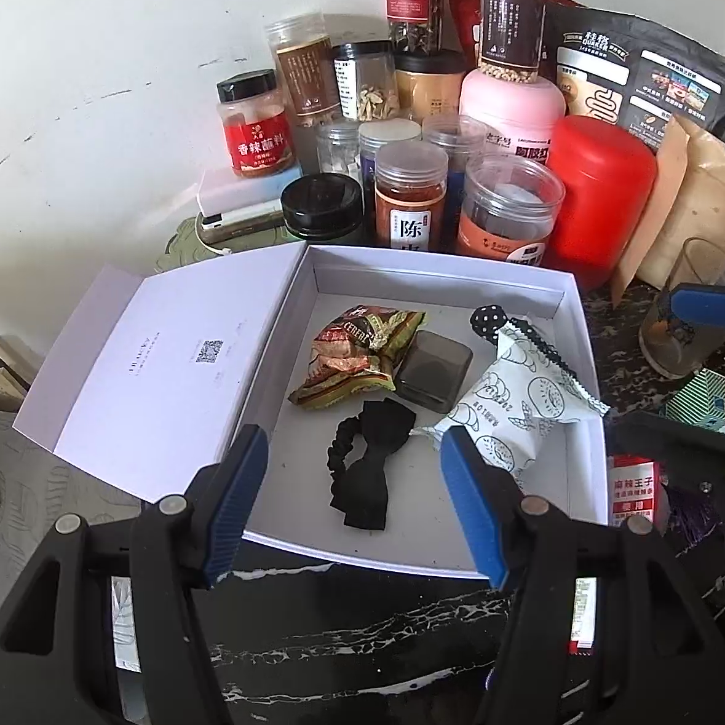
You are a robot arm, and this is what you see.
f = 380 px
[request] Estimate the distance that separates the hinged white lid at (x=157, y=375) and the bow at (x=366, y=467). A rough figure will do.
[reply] 17 centimeters
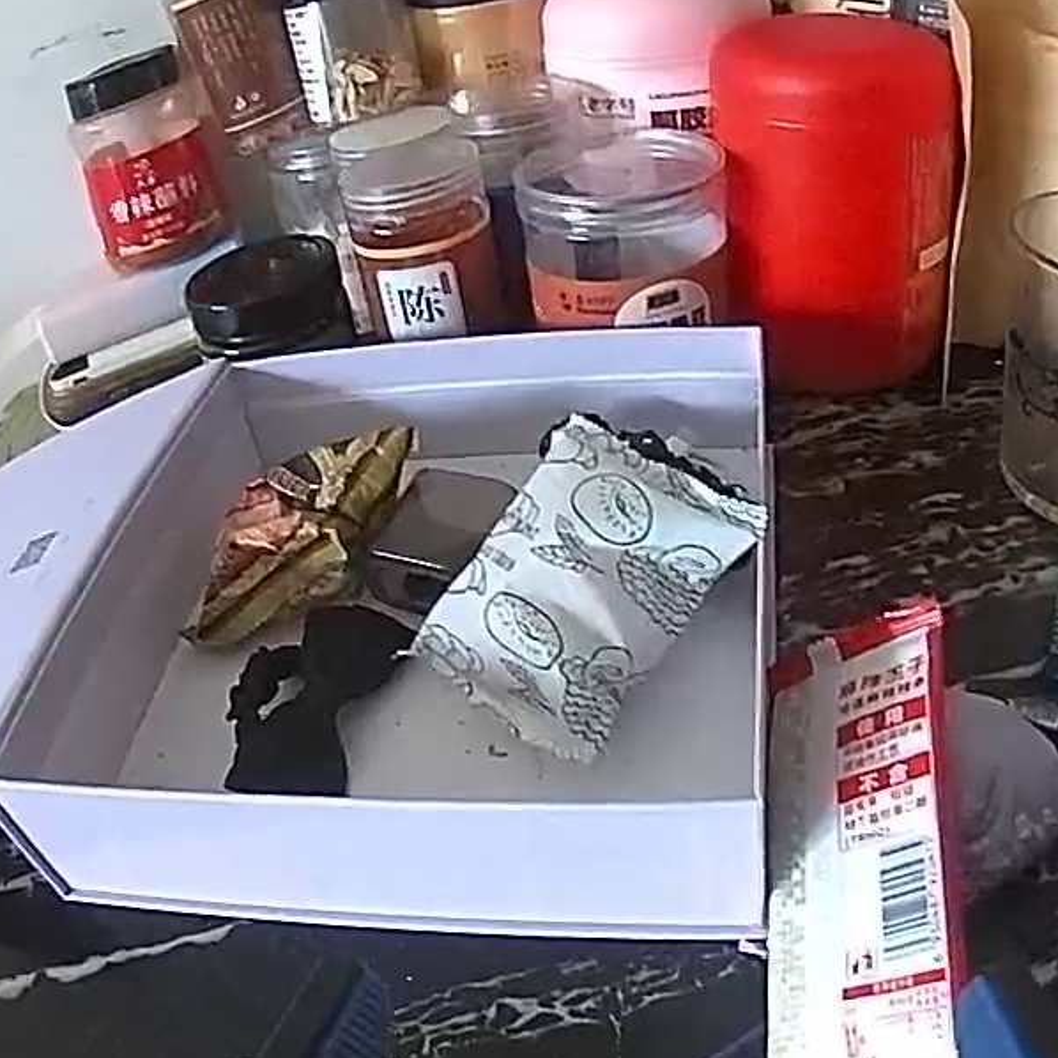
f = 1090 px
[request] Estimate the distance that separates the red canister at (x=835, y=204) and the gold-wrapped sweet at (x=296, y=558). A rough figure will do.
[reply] 25 centimeters
